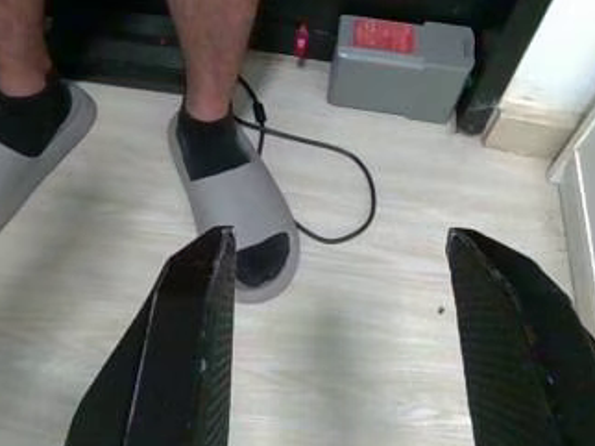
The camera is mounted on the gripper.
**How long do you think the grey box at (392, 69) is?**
16.8 cm

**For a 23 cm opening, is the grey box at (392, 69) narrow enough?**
yes

